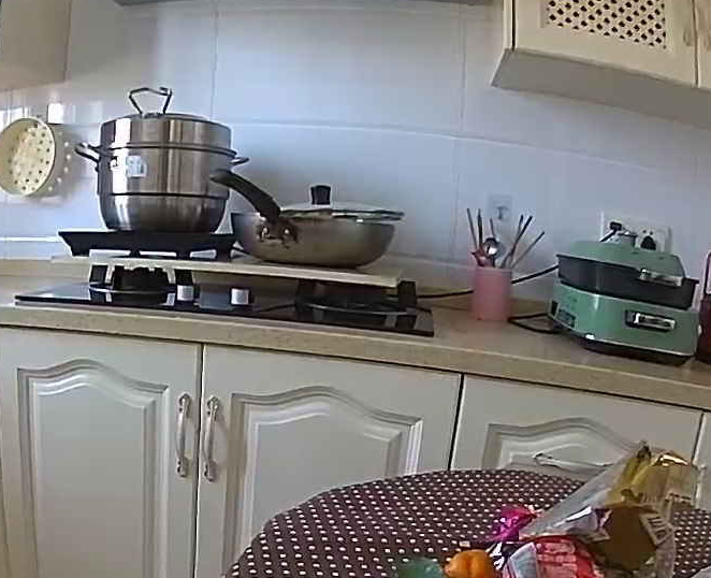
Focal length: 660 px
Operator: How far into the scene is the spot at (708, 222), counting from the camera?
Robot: 1.46 m
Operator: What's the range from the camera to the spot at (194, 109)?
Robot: 1.58 m
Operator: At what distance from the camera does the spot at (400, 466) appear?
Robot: 1.00 m
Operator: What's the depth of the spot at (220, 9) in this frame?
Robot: 1.56 m
